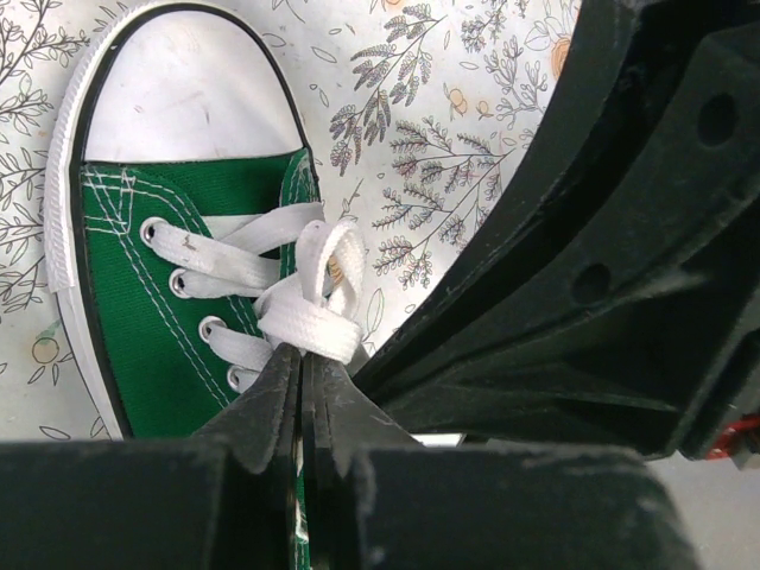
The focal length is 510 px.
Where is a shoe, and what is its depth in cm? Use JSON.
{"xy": [185, 208], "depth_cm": 15.0}
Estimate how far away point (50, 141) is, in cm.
17.1
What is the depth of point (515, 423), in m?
0.136
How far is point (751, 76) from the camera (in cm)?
6.9
